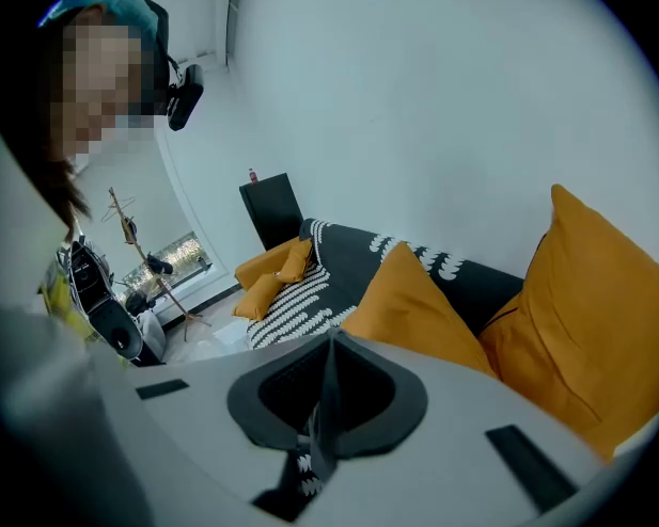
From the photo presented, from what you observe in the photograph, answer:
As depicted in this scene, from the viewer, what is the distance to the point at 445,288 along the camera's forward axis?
332 mm

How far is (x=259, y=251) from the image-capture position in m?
1.851

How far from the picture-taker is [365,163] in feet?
1.479

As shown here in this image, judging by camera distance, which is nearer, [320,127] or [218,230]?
[320,127]

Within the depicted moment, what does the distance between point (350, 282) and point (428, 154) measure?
584 mm

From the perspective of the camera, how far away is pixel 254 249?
5.986ft

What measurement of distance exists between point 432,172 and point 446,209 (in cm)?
9.1

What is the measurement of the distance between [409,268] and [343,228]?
0.449m

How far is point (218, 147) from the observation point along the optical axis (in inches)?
50.24

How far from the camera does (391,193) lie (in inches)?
17.03

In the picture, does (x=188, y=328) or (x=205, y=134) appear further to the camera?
(x=188, y=328)

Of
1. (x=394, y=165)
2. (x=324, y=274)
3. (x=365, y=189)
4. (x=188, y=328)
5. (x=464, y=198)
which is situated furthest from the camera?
(x=188, y=328)

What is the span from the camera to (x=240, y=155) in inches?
54.64

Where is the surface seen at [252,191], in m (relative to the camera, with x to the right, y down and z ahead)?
(-0.585, -0.543, 1.095)

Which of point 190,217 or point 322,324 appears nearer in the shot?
point 322,324

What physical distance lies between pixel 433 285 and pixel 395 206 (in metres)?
0.256

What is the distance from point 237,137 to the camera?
51.24 inches

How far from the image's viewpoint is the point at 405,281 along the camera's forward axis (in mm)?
349

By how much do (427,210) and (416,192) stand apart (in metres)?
0.055

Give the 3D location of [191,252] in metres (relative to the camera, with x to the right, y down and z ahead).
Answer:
(-1.811, -0.136, 1.753)

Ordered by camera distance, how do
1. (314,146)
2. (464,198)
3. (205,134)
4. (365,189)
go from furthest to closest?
(205,134)
(314,146)
(365,189)
(464,198)

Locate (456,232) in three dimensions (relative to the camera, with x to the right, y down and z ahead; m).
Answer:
(0.295, -0.072, 0.312)

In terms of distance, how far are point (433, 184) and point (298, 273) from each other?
2.536 ft
